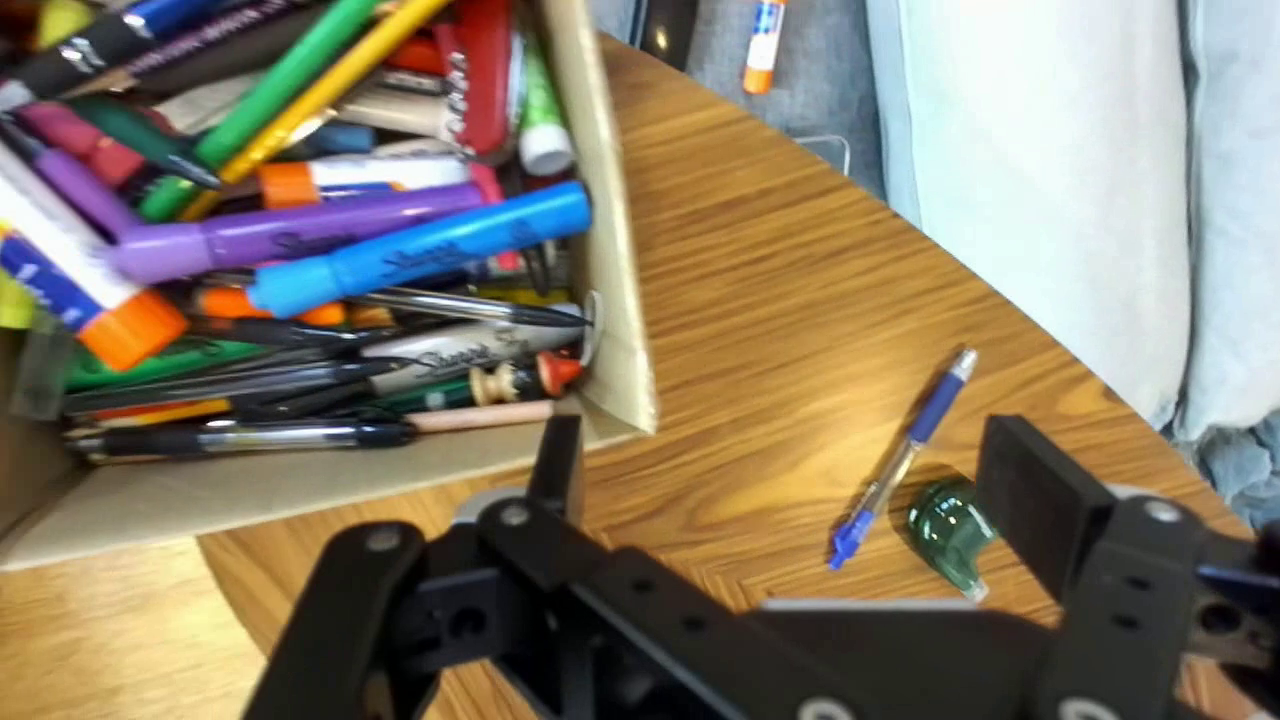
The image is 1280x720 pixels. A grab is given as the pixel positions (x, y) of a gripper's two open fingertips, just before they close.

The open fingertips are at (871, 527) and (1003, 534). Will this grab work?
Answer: Yes

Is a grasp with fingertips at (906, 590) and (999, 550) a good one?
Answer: Yes

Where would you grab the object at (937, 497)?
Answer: [[900, 569], [987, 526]]

